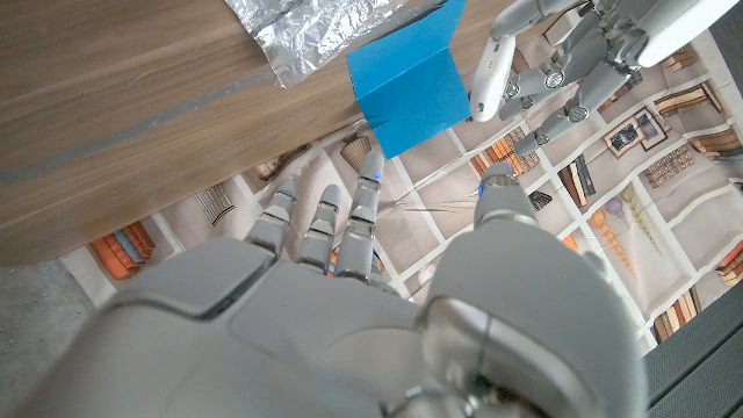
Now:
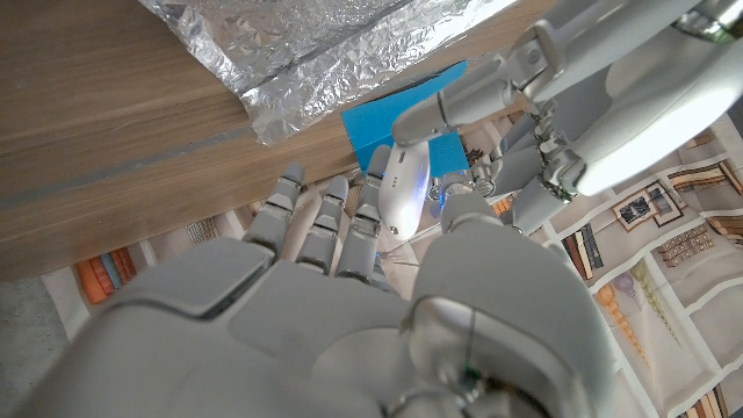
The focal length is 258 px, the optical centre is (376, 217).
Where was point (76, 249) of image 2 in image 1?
[92, 225]
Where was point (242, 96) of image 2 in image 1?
[256, 36]
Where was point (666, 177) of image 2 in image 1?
[653, 102]
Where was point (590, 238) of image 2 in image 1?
[583, 168]
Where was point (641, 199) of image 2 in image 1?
[629, 126]
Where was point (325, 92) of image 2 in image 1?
[342, 23]
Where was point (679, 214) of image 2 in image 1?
[664, 137]
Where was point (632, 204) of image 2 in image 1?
[621, 132]
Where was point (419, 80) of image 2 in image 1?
[422, 13]
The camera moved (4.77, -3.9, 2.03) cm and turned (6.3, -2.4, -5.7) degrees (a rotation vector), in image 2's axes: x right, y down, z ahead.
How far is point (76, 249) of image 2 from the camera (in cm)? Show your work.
Same point in image 1: (92, 225)
Lens distortion: small
Without the rotation = (92, 225) rotated by (-6.3, 2.4, 5.7) degrees = (113, 226)
Shift in x = 113 - 76 = 37 px
Pixels from centre = 113 - 376 = -263 px
Depth = (focal length * move right - pixels from centre * move ahead) / shift = (258 * 4.77 - (-263) * 2.03) / 37 = (1230.66 - (-533.89)) / 37 = 1764.55 / 37 = 47.7 cm
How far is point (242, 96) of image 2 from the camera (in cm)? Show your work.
Same point in image 1: (256, 36)
Lens distortion: small, but non-square pixels can throw off triangulation
Depth by eye ~ 28.5 cm
